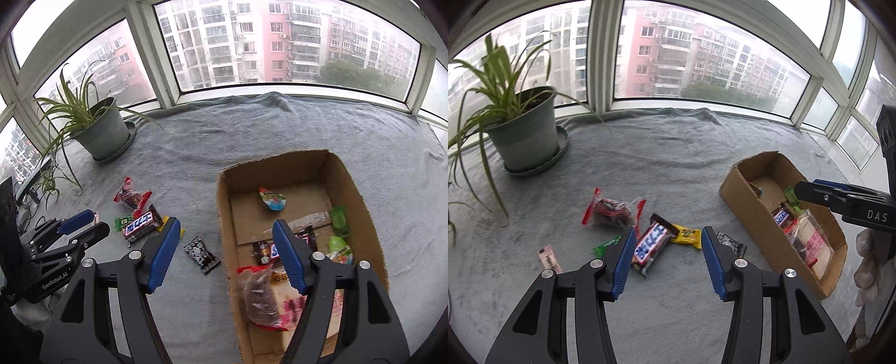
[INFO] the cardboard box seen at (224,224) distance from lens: 18.6 centimetres
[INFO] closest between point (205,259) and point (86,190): point (205,259)
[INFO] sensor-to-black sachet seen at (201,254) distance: 21.2 centimetres
